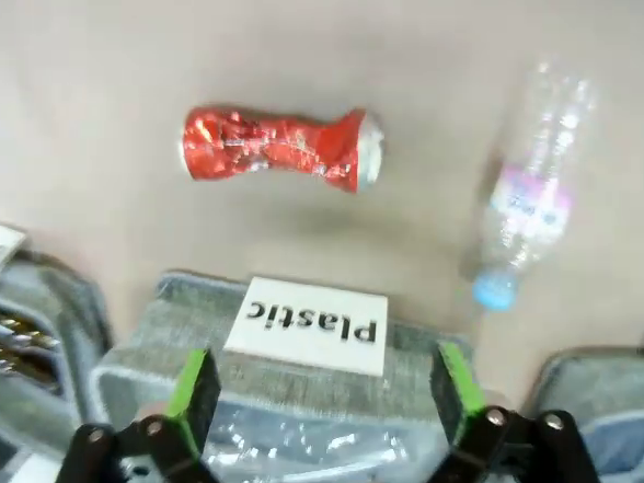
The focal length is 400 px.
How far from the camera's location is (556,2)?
21.5 cm

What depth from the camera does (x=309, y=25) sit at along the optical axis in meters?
0.250

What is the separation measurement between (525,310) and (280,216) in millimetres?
213

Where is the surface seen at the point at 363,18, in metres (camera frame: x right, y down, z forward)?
(0.029, -0.154, 0.243)

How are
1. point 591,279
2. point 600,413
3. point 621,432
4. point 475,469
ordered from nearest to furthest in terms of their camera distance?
1. point 475,469
2. point 600,413
3. point 591,279
4. point 621,432

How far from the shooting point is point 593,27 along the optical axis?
21.6 centimetres

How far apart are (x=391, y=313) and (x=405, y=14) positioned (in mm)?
227

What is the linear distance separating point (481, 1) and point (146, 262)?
13.46 inches

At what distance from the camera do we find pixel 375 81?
0.844ft

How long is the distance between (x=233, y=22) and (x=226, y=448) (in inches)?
15.70

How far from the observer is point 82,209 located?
321mm

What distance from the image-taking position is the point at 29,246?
13.64 inches

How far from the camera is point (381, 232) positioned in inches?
11.52

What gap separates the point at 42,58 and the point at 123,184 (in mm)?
156

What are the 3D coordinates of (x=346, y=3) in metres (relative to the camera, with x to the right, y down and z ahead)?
(0.018, -0.165, 0.241)

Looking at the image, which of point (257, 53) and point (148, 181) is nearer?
point (257, 53)

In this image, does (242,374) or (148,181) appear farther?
(148,181)

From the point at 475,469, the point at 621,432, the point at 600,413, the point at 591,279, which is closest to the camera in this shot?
the point at 475,469

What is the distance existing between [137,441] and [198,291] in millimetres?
241

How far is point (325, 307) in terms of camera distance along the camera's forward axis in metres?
0.293

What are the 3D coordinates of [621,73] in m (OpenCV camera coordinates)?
(0.230, -0.130, 0.223)

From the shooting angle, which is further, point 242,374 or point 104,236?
point 104,236

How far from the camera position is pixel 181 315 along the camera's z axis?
0.907ft
